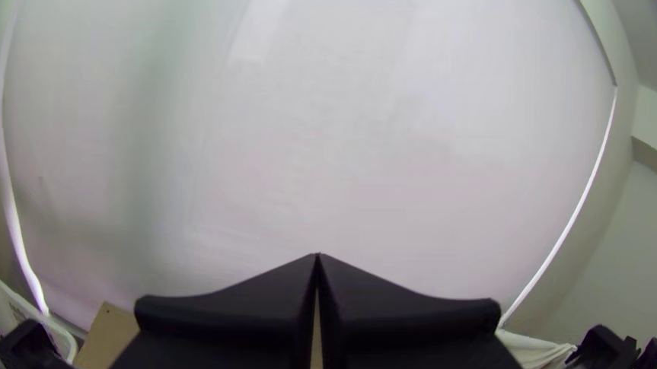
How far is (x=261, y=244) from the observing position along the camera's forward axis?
1.573ft

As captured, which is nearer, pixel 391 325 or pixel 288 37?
pixel 391 325

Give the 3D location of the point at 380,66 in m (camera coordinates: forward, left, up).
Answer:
(0.389, -0.085, 0.190)

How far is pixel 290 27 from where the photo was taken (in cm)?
34.0

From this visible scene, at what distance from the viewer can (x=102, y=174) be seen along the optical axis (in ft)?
1.170

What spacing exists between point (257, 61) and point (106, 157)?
32.5 centimetres

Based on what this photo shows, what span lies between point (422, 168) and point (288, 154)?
249mm

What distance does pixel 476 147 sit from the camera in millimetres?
479

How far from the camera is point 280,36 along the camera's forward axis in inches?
13.54

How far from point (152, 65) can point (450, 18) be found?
50.9 centimetres

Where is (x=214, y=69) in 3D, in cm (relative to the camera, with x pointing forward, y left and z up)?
(34.3, 17.0, 17.5)

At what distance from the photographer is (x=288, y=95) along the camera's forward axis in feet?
1.258

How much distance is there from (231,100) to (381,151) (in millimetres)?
263

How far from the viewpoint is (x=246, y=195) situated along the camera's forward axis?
43.4cm

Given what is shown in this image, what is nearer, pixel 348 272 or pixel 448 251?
pixel 348 272

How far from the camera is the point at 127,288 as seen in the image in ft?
1.522

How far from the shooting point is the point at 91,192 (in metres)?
0.362

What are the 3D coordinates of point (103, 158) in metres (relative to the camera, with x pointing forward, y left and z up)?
(0.347, 0.407, 0.051)

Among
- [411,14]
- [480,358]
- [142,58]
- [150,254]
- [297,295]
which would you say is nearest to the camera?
[480,358]

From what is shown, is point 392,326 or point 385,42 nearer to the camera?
point 392,326

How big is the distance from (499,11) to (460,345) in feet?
1.984

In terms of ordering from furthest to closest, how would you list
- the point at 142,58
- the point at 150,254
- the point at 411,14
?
the point at 150,254, the point at 411,14, the point at 142,58

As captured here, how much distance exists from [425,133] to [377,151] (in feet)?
0.316
